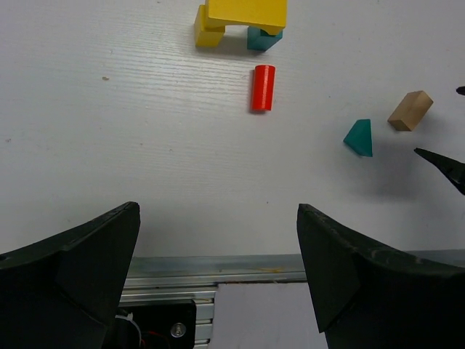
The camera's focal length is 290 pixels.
Which side of centre, left or right, is the only one the teal triangle is absent from? Answer: left
If the box drawn around the cylinder near (264, 75) is expanded until it covers the teal triangle too, which vertical edge of the box stays where it was, the right or left one? Answer: left
For someone standing across from the camera and looking straight back at it, is the tan block near (409, 113) to the right or left of the cylinder near (264, 75)? Answer: left
After spinning the image half a turn, is the tan block near (409, 113) on the left-hand side? Answer: yes
